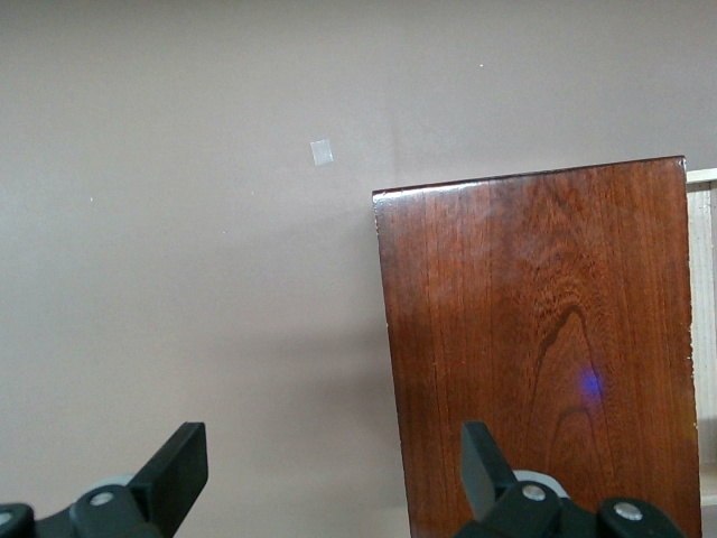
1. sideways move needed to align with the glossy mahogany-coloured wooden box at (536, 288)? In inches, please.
For the glossy mahogany-coloured wooden box at (536, 288): 6 inches to the right.
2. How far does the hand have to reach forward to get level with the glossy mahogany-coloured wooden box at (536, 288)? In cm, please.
Estimated 20 centimeters.
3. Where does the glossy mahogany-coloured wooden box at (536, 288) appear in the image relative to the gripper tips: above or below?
In the image, the glossy mahogany-coloured wooden box at (536, 288) is above the gripper tips.
